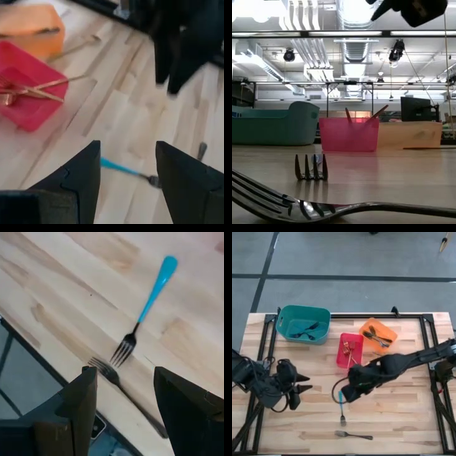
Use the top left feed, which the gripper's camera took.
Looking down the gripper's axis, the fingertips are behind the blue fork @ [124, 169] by 10 in.
